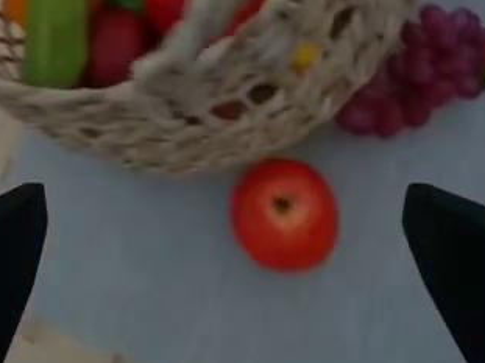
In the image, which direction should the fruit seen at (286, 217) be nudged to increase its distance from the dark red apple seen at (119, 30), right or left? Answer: Right.
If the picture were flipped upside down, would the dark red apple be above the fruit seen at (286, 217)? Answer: No.
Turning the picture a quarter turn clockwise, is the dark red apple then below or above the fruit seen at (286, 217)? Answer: Above.
